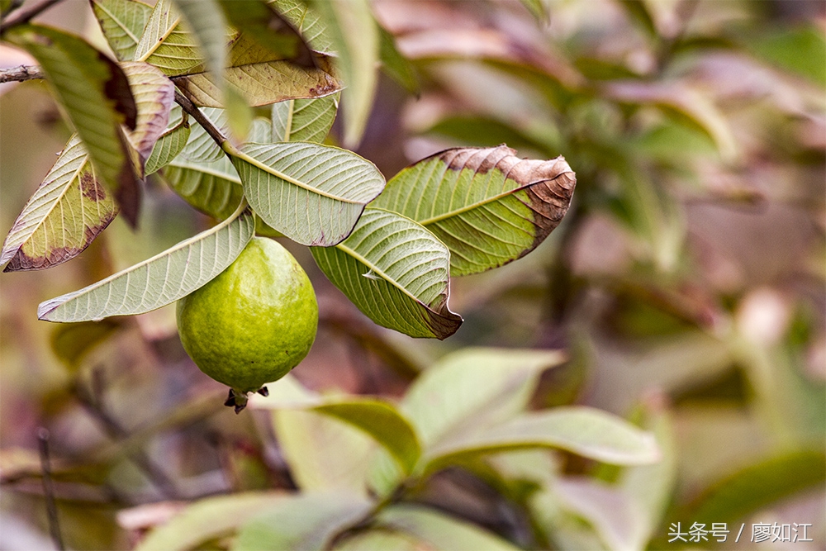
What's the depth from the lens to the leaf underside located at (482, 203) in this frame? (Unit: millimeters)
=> 490 mm
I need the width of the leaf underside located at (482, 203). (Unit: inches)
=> 2.0 in
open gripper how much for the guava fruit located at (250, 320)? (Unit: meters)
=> 0.058 m
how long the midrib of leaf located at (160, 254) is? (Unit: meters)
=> 0.093 m
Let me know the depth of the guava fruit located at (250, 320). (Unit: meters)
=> 0.469 m
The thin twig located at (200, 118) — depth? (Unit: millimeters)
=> 442 mm
